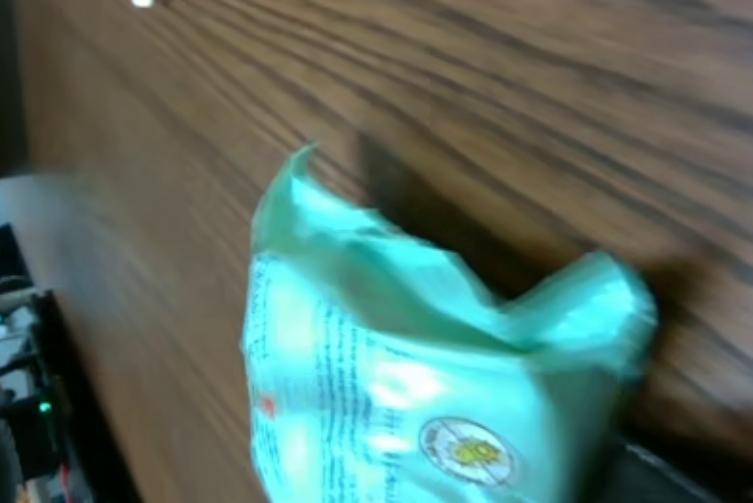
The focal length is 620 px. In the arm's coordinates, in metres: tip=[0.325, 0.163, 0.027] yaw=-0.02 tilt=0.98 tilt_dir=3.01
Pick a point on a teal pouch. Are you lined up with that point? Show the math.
Teal pouch: at (432, 393)
Spot straight below the gripper: (338, 437)
Error right in the picture ≈ 0.014 m
Error up in the picture ≈ 0.014 m
Picture right, in the arm's axes = (cos(yaw), sin(yaw)) = (cos(-0.02), sin(-0.02)) = (1.000, -0.020)
Picture up, in the arm's axes = (-sin(yaw), cos(yaw)) = (0.020, 1.000)
Move = error right · picture right + error up · picture up = 0.014 · (1.000, -0.020) + 0.014 · (0.020, 1.000) = (0.014, 0.014) m
Target = tip + move = (0.325, 0.163) + (0.014, 0.014) = (0.339, 0.177) m
Length of the move = √(0.014² + 0.014²) = 0.01980 m
Lined up (within 0.02 m)? 0.01980 < 0.02, so yes
